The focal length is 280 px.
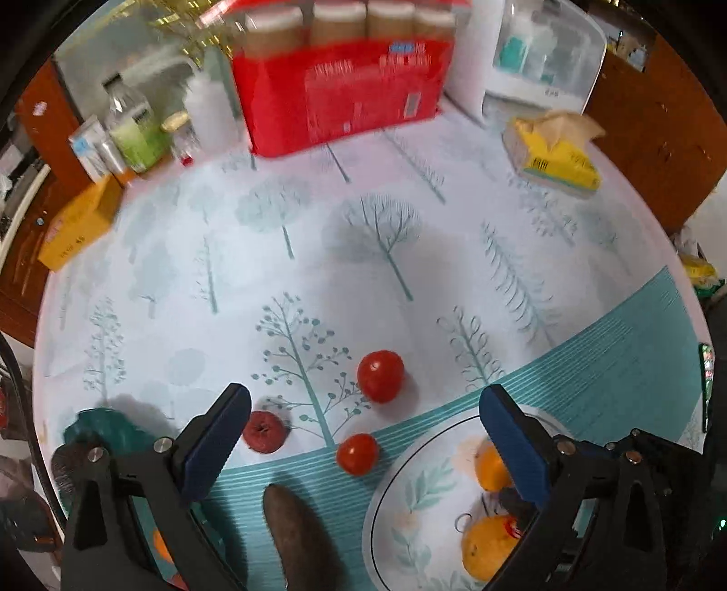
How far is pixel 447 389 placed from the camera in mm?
195

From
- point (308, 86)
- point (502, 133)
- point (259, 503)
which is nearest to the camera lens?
point (259, 503)

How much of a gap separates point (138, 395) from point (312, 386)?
169mm

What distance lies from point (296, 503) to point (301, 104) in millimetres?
357

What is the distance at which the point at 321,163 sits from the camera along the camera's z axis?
11.61 inches

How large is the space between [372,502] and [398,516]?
2.2 centimetres

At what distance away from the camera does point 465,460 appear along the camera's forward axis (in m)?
0.173

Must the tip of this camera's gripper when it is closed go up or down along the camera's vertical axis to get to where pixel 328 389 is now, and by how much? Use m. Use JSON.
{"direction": "down", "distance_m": 0.024}

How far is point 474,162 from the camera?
0.303 meters

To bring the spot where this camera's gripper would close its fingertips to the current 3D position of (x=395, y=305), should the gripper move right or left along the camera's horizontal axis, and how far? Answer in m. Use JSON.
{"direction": "right", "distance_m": 0.027}

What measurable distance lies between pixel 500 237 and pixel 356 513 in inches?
10.86

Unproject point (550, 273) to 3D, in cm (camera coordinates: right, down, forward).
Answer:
(19.1, -3.5, 23.7)

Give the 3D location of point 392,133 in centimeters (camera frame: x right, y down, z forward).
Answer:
(4.2, -23.6, 32.4)

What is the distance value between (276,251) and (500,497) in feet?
0.905

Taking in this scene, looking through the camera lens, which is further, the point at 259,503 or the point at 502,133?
the point at 502,133

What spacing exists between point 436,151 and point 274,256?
24.2 centimetres

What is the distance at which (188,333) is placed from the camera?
21.1 cm

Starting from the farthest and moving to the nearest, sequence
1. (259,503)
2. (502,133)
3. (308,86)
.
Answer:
(502,133) → (308,86) → (259,503)

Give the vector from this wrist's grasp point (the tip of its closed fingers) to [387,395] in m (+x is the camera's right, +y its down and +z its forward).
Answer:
(0.017, 0.022, 0.047)

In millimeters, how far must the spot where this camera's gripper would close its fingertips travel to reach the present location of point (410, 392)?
78

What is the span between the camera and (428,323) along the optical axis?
21.6 cm

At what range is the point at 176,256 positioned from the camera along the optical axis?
244mm

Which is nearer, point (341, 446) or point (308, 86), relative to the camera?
point (341, 446)

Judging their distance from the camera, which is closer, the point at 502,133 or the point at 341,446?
the point at 341,446

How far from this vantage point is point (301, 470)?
17.1 centimetres

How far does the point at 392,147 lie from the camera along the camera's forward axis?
0.310 meters

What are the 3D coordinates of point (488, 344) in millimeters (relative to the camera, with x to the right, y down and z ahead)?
(102, 29, 209)
